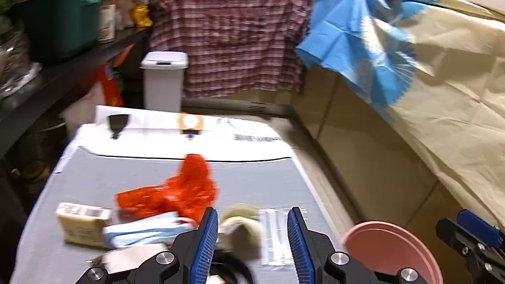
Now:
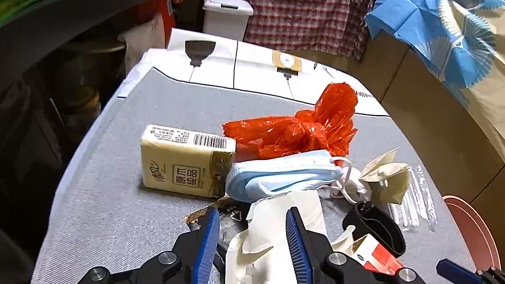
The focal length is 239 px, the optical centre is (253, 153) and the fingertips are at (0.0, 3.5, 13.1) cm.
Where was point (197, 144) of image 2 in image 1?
[86, 215]
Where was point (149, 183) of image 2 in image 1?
[68, 239]
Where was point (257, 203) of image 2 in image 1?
[112, 253]
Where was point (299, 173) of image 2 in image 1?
[148, 231]
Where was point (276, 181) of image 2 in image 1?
[130, 238]
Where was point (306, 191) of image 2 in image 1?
[148, 245]
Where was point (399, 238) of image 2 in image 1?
[251, 277]
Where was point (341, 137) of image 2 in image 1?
[198, 197]
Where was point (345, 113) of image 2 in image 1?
[199, 177]
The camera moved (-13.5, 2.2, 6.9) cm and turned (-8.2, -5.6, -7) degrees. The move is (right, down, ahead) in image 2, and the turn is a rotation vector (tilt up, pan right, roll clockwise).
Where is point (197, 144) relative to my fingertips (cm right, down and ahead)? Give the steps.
In image 1: (86, 215)
Lens distortion: too large to triangulate
Depth ≈ 17.3 cm
Right of the camera ≈ -4.2 cm
Down from the camera ≈ -0.7 cm
Offset = (right, down, depth) - fingertips = (-4.2, -0.7, 17.3) - (0.0, 3.5, 13.1) = (-4.2, -4.2, 4.2) cm
Would closing now pinch that exact spot? no
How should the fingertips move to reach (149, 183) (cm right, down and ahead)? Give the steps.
In image 1: (68, 239)
Lens distortion: too large to triangulate
Depth ≈ 18.7 cm
Right of the camera ≈ -8.9 cm
Down from the camera ≈ 2.5 cm
Offset = (right, down, depth) - fingertips = (-8.9, 2.5, 18.7) - (0.0, 3.5, 13.1) = (-8.9, -1.0, 5.6) cm
Would closing now pinch that exact spot? no
